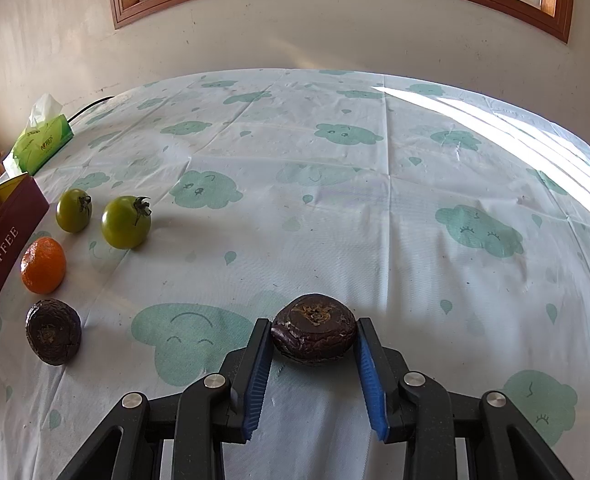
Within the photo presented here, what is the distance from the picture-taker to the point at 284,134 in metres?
0.260

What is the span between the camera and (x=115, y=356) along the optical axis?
12.0 centimetres

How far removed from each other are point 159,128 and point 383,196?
28.9cm

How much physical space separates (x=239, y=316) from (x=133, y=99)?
55.0 centimetres

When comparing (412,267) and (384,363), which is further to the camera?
(412,267)

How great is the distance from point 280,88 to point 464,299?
1.185ft

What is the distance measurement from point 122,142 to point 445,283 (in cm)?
38.2

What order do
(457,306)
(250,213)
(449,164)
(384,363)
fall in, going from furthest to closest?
(449,164) → (250,213) → (457,306) → (384,363)

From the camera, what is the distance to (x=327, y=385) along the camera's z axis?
109mm

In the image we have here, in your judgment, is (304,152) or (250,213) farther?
(304,152)

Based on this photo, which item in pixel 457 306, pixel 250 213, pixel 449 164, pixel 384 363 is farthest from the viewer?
pixel 449 164

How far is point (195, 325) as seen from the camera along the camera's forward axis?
13.2cm

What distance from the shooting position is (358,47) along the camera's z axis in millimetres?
660

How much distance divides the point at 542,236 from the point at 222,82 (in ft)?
1.632

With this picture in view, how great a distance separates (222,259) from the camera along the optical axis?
160 mm

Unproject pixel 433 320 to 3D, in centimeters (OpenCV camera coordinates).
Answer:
(6.9, 4.0, 12.4)

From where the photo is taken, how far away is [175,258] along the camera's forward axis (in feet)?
0.536

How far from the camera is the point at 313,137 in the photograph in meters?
0.253

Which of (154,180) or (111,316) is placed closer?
(111,316)

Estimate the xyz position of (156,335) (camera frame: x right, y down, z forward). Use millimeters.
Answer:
(-73, 49, 129)

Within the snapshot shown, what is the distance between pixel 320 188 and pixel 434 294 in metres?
0.108

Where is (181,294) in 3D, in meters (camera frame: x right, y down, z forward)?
(-0.063, 0.029, 0.146)

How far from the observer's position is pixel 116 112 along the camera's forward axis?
0.421 metres
